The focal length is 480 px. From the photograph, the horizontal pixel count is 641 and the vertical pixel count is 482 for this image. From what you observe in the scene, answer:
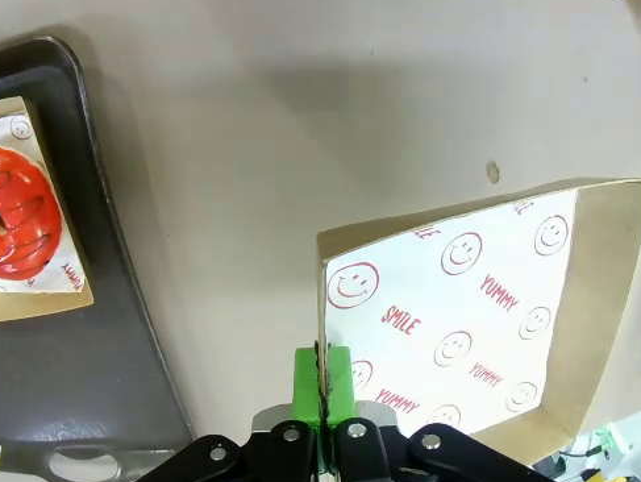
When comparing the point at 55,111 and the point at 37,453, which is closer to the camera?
the point at 55,111

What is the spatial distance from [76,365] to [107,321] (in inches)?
2.40

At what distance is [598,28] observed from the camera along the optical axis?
0.275 metres

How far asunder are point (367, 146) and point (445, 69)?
0.071 m

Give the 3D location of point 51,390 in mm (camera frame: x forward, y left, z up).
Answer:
(365, 239, -135)

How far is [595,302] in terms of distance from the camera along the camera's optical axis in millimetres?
182

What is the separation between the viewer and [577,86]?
294 millimetres

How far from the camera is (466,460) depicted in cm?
9.2

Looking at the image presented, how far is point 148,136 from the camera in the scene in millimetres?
282

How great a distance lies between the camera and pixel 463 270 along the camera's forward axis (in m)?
0.163

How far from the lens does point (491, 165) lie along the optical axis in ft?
1.035

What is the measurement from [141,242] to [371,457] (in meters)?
0.262

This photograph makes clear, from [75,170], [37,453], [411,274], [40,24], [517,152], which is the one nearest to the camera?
[411,274]

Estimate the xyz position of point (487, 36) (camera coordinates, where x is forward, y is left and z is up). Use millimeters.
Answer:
(274, -108, 131)

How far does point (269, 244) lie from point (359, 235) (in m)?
0.194

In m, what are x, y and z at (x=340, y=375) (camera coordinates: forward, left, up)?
(0.128, -0.005, -0.037)

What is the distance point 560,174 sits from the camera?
12.76 inches

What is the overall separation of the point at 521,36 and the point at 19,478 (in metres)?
0.655

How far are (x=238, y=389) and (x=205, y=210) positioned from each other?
163mm

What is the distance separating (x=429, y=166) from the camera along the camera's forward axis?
31.1cm

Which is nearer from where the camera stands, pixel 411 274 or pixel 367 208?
pixel 411 274

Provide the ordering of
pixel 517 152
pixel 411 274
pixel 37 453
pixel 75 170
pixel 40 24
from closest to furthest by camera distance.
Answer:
pixel 411 274 → pixel 40 24 → pixel 75 170 → pixel 517 152 → pixel 37 453

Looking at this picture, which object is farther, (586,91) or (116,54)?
(586,91)
